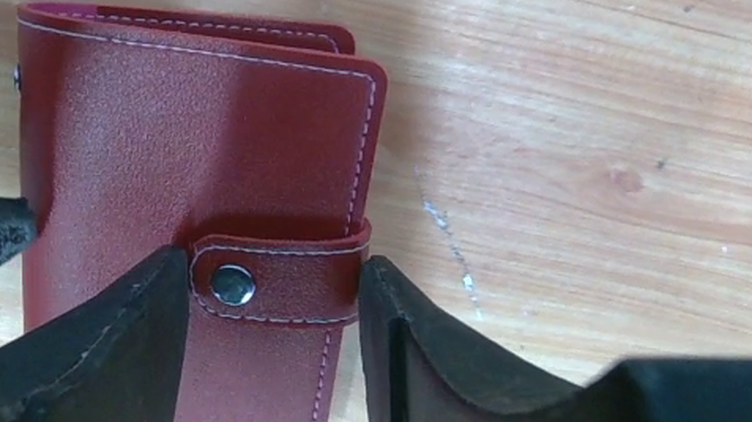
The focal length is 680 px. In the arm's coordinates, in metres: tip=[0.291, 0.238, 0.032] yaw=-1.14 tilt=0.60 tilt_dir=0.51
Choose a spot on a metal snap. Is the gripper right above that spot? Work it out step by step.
Metal snap: at (234, 282)
Spot straight below the gripper: (272, 262)
Gap right in the picture ≈ -0.008 m
Gap up in the picture ≈ -0.002 m
Picture right, in the arm's axes = (cos(yaw), sin(yaw)) = (cos(-1.14), sin(-1.14)) = (0.418, -0.909)
Picture up, in the arm's axes = (-sin(yaw), cos(yaw)) = (0.909, 0.418)
Move = gap right × picture right + gap up × picture up = -0.008 × (0.418, -0.909) + (-0.002) × (0.909, 0.418) = (-0.005, 0.006) m
New position = tip + move = (0.291, 0.238) + (-0.005, 0.006) = (0.286, 0.244) m
Distance to move = √((-0.005)² + 0.006²) = 0.008 m
Lined up (within 0.02 m)? 0.008 < 0.02, so yes
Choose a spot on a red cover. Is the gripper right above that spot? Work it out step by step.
Red cover: at (201, 114)
Spot straight below the gripper: (272, 262)
Gap right in the picture ≈ -0.014 m
Gap up in the picture ≈ 0.034 m
Picture right, in the arm's axes = (cos(yaw), sin(yaw)) = (cos(-1.14), sin(-1.14)) = (0.418, -0.909)
Picture up, in the arm's axes = (-sin(yaw), cos(yaw)) = (0.909, 0.418)
Move = gap right × picture right + gap up × picture up = -0.014 × (0.418, -0.909) + 0.034 × (0.909, 0.418) = (0.025, 0.027) m
New position = tip + move = (0.291, 0.238) + (0.025, 0.027) = (0.316, 0.265) m
Distance to move = √(0.025² + 0.027²) = 0.037 m
Lined up (within 0.02 m)? 0.037 ≥ 0.02, so no
